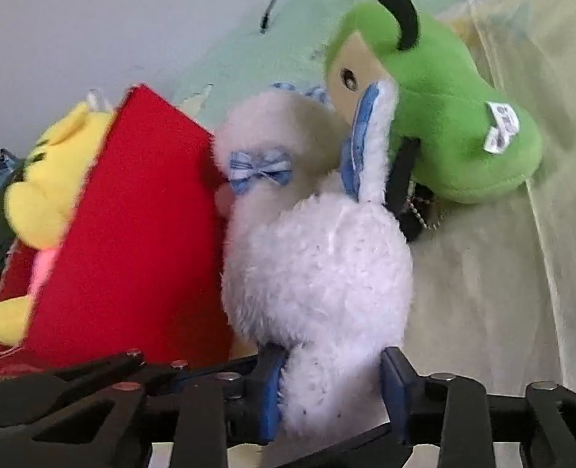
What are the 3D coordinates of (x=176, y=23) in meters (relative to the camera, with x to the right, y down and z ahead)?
(-0.188, -0.341, 0.689)

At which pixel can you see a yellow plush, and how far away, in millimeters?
[51, 176], 256 millimeters

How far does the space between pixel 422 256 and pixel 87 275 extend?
0.18 m

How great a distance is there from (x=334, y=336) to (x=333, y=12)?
16.43 inches

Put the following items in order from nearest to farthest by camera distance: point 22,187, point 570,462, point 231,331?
point 570,462
point 22,187
point 231,331

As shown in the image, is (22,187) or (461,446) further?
(22,187)

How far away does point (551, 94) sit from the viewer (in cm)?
20.0

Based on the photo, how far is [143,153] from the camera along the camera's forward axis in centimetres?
29.0

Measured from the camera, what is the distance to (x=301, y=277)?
0.436 ft

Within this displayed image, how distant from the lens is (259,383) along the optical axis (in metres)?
0.10

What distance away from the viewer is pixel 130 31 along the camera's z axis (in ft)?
2.33

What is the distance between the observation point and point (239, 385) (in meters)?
0.10

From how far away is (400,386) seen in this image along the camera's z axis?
103mm

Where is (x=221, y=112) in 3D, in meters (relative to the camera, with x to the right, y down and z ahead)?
(-0.080, -0.145, 0.538)

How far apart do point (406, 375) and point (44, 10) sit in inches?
33.88

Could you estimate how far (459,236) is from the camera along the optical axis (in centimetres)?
20.6

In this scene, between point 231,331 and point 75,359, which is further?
point 231,331

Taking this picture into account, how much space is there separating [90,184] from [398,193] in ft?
0.59
